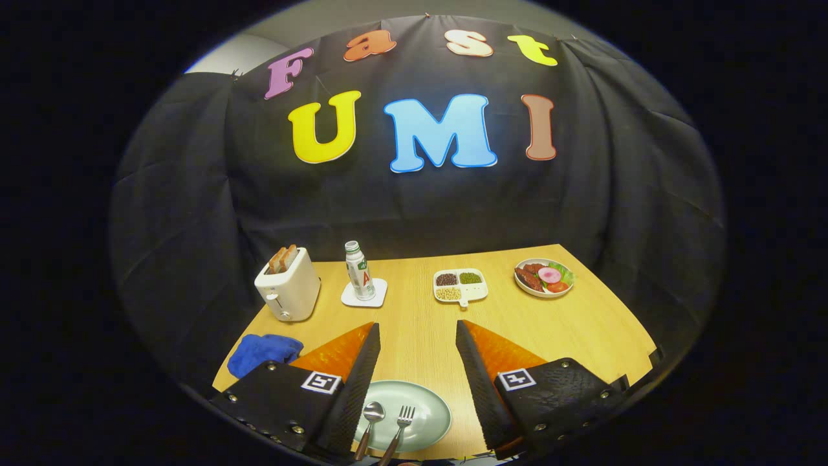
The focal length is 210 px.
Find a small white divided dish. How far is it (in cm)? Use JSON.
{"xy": [475, 290], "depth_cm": 56.2}
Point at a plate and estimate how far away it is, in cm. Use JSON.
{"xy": [535, 259], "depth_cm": 64.5}
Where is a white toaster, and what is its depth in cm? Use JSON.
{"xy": [288, 288], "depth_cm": 41.0}
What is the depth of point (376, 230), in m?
0.70
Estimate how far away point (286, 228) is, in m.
0.67
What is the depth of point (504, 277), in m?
0.62
